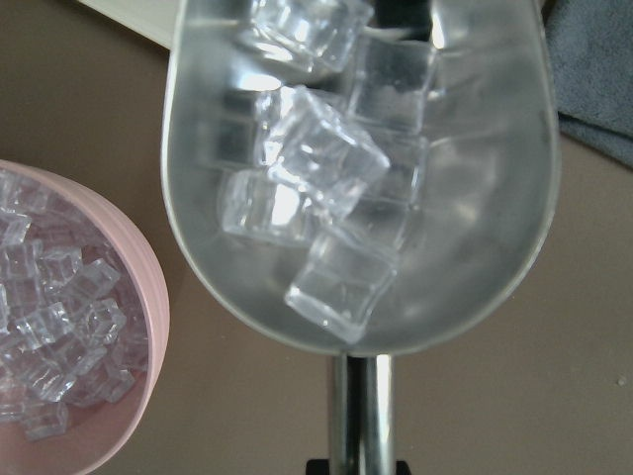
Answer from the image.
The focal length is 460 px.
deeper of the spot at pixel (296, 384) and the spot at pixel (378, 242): The spot at pixel (296, 384).
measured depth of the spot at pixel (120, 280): 31 centimeters.
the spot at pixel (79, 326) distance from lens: 30 centimeters.
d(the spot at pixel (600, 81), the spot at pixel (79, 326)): 37 centimeters.
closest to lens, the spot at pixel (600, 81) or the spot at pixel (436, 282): The spot at pixel (436, 282).
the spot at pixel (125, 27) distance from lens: 31 centimeters.
